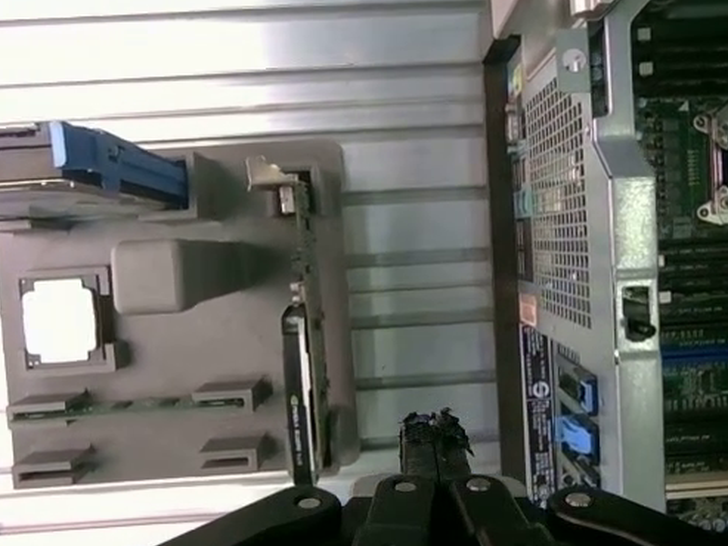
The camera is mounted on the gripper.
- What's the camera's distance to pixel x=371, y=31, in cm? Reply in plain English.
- The depth of pixel x=371, y=31 is 36.7 cm.
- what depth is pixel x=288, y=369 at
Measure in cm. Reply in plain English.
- Measured from the camera, pixel x=288, y=369 is 29.8 cm away.
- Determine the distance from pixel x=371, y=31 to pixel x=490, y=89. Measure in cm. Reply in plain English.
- The straight-line distance between pixel x=371, y=31 and pixel x=490, y=89 is 8.6 cm.
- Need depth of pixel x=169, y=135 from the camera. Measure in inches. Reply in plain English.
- In this image, the depth of pixel x=169, y=135 is roughly 14.8 in.
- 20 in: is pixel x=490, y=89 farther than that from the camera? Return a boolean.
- False
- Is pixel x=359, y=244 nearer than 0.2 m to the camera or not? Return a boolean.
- False
